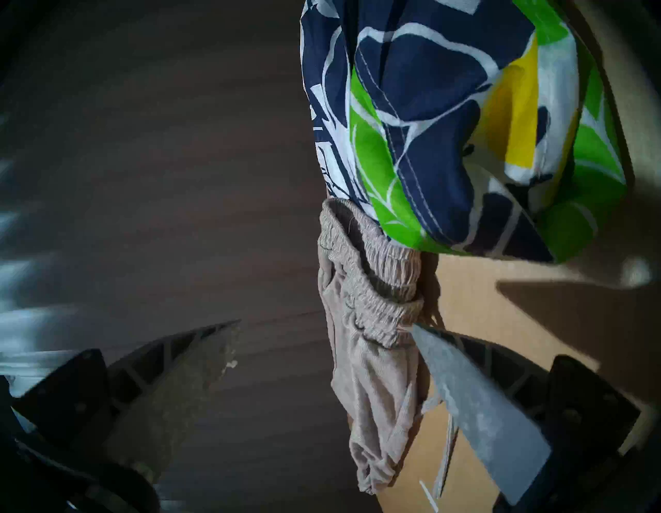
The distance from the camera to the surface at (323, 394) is 1290 mm.
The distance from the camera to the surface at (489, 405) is 60 mm.
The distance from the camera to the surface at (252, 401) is 1202 mm.
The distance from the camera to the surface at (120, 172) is 754 mm.
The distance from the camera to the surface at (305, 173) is 903 mm.
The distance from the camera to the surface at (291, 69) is 769 mm.
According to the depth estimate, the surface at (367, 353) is 211 mm from the camera.
